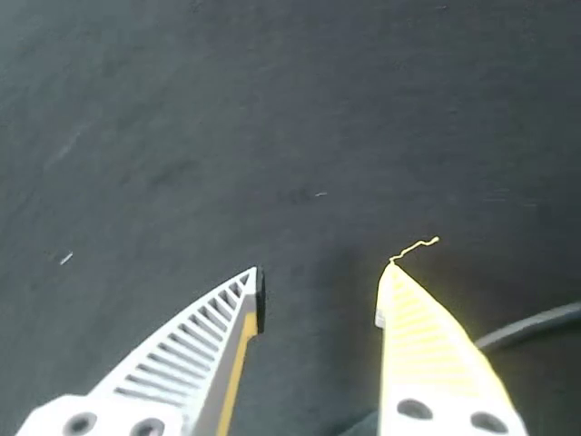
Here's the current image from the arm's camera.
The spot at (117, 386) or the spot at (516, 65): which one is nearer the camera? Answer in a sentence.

Looking at the spot at (117, 386) and the spot at (516, 65), what sits nearer the lens is the spot at (117, 386).

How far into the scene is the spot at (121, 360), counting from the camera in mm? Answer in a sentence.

The spot at (121, 360) lies at roughly 173 mm from the camera.

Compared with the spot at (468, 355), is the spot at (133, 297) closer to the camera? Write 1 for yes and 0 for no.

0

